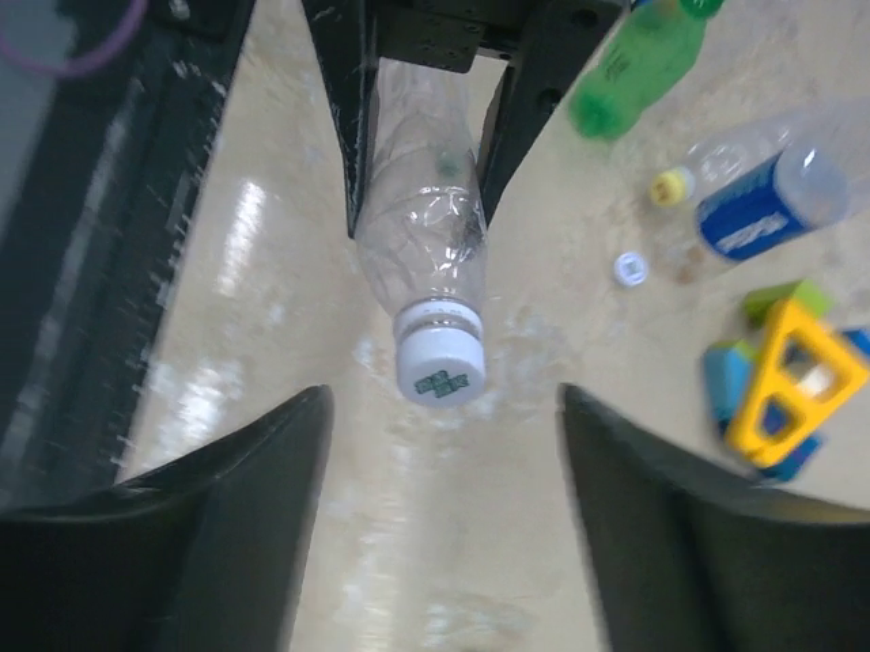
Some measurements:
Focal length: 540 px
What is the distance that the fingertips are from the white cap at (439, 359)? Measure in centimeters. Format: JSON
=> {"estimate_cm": 2.0}
